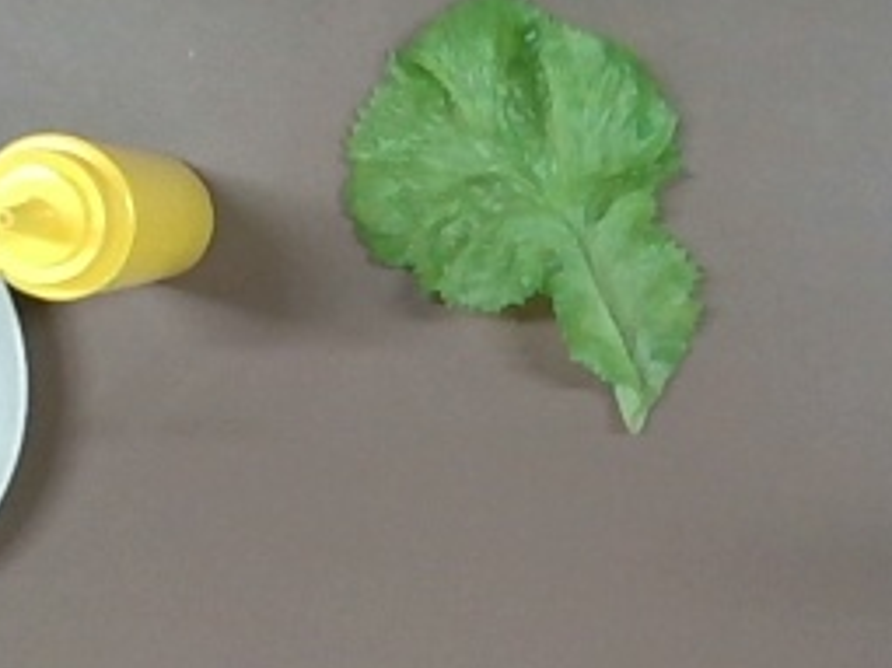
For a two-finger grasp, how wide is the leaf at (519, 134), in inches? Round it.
~6 inches
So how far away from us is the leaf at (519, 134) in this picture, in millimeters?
~509 millimeters
